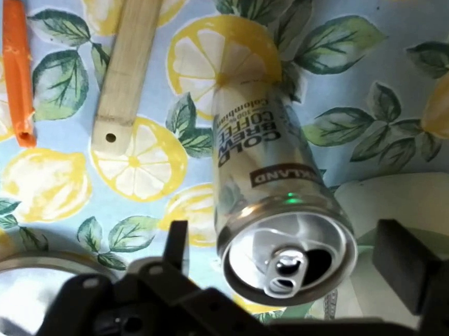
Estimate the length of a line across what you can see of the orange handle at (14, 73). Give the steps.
True span ≈ 1.7 cm
Edges: (4, 74), (30, 72)
Span in pixels = √((30 − 4)² + (74 − 72)²) = 26 px
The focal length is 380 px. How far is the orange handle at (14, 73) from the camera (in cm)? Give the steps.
Distance from the camera = focal length × true span ÷ span in pixels = 380 × 1.7 ÷ 26 = 24.8 cm
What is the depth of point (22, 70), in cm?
24.3
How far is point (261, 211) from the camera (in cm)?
14.0
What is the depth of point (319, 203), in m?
0.14
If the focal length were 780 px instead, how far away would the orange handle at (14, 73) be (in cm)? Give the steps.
Distance from the camera = focal length × true span ÷ span in pixels = 780 × 1.7 ÷ 26 = 51.0 cm
